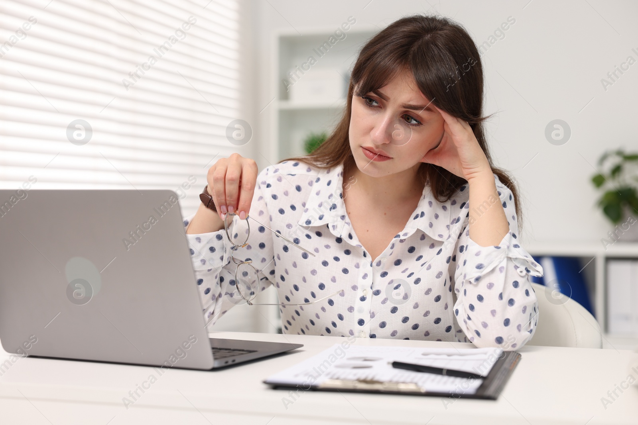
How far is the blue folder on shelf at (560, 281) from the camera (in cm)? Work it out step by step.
Endpoints: (531, 277), (594, 311)
Physical size ~ 30.5 cm
Size in the image = sqrt((594 - 531)**2 + (311 - 277)**2) = 72 px
Focal length ~ 530 px
Distance = focal length * physical size / size in the image = 530 * 30.5 / 72 = 224.5 cm
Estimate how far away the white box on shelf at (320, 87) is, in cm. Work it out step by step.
Endpoints: (288, 87), (344, 87)
Physical size ~ 28.3 cm
Size in the image = 344 - 288 = 56 px
Distance = focal length * physical size / size in the image = 530 * 28.3 / 56 = 267.8 cm
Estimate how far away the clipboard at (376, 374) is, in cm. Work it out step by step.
Endpoints: (270, 376), (505, 384)
Physical size ~ 25.5 cm
Size in the image = sqrt((505 - 270)**2 + (384 - 376)**2) = 235 px
Distance = focal length * physical size / size in the image = 530 * 25.5 / 235 = 57.5 cm
